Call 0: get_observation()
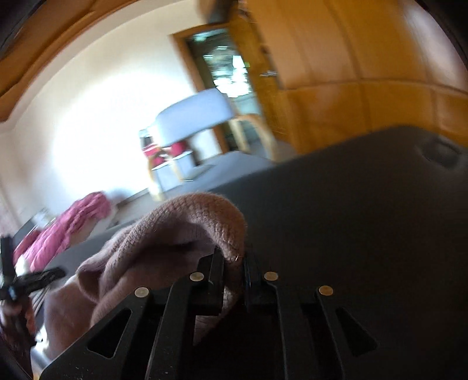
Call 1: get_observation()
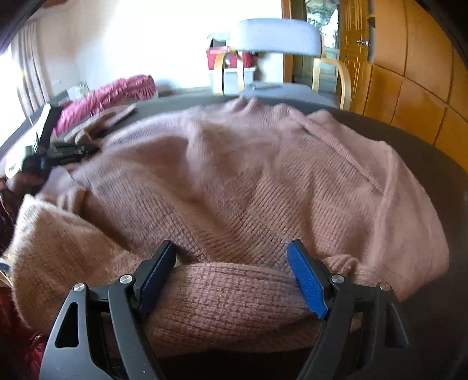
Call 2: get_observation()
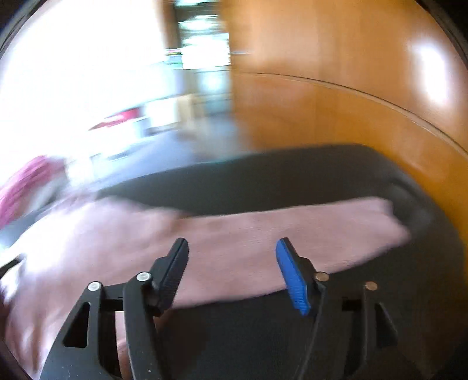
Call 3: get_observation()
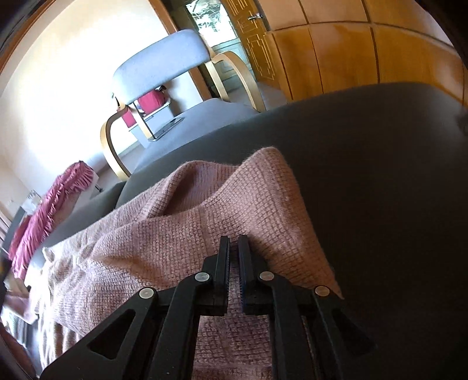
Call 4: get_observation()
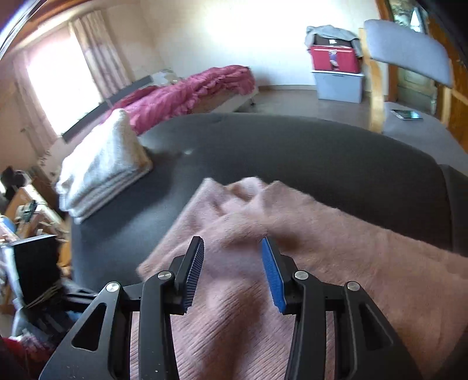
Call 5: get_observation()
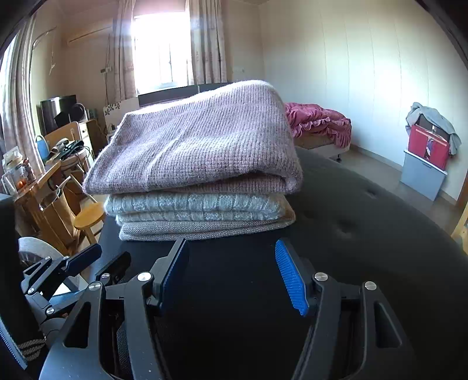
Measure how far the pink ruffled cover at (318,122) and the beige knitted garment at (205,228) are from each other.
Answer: ~1.277 meters.
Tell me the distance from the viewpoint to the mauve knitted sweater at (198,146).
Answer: ~0.180 meters.
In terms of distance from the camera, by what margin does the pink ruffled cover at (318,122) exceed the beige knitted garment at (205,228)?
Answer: ~0.916 meters.
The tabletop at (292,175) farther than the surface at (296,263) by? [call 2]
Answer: ~0.253 meters.
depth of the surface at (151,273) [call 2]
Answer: ~0.079 meters.
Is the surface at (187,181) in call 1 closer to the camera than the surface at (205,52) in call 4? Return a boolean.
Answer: True
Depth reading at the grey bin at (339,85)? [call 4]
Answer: ~1.369 meters.
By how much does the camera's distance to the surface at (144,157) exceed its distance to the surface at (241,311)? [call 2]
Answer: ~0.503 meters.
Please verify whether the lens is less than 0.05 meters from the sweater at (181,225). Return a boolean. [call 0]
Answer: False
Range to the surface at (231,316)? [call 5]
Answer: ~0.135 meters.
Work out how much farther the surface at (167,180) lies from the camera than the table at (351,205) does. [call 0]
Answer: ~2.036 meters.
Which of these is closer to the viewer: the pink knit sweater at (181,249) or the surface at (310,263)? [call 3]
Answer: The surface at (310,263).
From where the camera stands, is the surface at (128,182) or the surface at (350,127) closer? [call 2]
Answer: The surface at (128,182).
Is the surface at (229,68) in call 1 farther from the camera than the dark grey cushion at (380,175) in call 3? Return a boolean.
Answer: True
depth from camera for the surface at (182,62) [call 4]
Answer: ~2.495 meters.
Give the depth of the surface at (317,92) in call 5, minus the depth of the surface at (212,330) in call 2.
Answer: 2.056 meters.
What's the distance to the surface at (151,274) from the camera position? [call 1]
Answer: ~0.076 meters.
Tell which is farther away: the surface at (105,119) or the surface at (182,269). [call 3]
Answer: The surface at (105,119).
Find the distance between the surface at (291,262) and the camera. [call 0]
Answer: ~0.200 meters.
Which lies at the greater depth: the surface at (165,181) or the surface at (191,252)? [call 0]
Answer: The surface at (165,181).
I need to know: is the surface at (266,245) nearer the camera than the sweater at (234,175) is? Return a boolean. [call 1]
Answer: True
